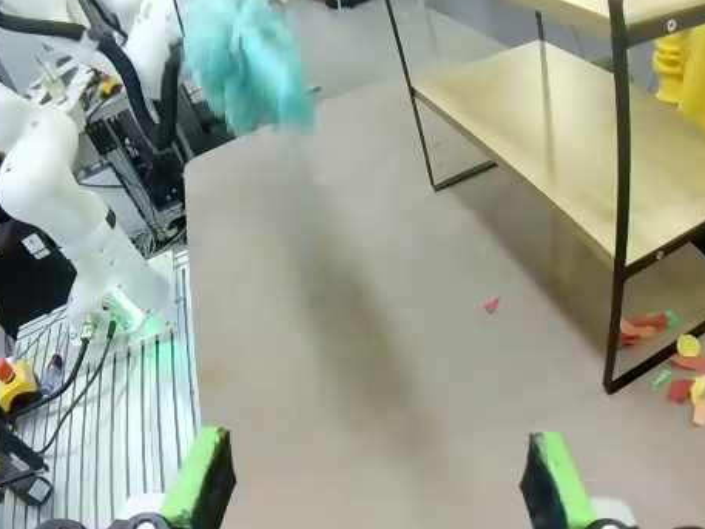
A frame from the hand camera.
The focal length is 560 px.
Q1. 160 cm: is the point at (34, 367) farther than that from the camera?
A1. nope

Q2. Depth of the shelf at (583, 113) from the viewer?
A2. The distance from the camera to the shelf at (583, 113) is 49.2 cm.

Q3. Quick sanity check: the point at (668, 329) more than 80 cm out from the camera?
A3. nope

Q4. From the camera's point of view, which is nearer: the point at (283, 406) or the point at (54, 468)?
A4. The nearer to the camera, of the point at (283, 406) and the point at (54, 468), is the point at (283, 406).

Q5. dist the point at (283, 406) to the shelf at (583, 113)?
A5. The distance separating the point at (283, 406) and the shelf at (583, 113) is roughly 43.9 cm.

